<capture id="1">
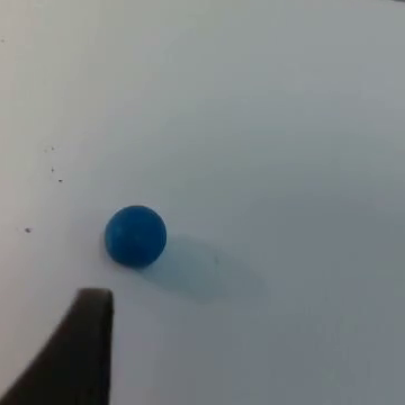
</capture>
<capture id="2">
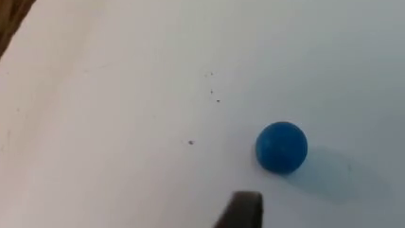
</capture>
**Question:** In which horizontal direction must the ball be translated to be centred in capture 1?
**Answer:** Right

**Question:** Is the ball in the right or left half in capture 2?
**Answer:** Right

